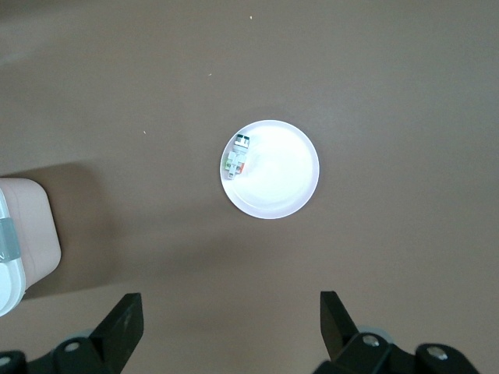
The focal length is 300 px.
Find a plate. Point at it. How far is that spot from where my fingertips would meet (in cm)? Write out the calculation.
Where the fingertips would meet: pixel (231, 297), depth ~ 16.4 cm
Plate: pixel (284, 183), depth ~ 57.8 cm
Forward = object depth - fingertip depth = 57.8 - 16.4 = 41.4 cm
Right of the fingertips ~ 7.4 cm
Down from the fingertips ~ -6.9 cm
Straight-line distance = sqrt(forward**2 + right**2 + down**2) = sqrt(41.4**2 + 7.4**2 + (-6.9)**2) = 42.6 cm
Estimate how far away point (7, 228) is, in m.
0.454
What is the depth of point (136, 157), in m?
0.587
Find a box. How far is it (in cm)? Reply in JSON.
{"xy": [24, 233], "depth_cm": 50.1}
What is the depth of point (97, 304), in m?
0.618
